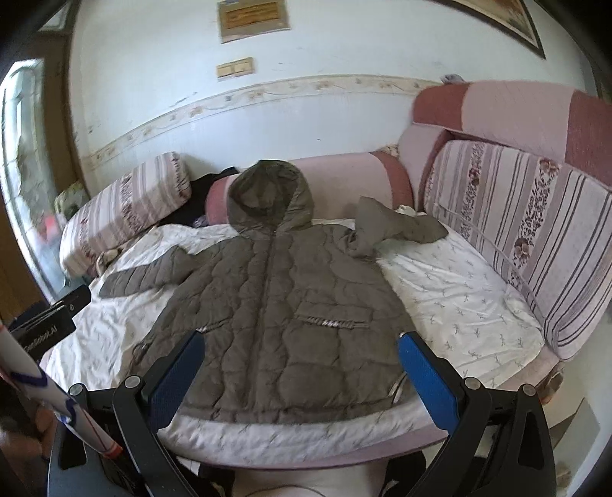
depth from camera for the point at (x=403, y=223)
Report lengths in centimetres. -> 59.6 cm
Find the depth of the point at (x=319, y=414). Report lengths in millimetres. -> 282 mm
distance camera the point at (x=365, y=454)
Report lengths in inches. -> 10.0 in
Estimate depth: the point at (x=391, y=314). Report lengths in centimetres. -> 40.5 cm
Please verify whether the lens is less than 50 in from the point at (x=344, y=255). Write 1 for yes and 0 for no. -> 1
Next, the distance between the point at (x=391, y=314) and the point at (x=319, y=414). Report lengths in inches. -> 8.7 in
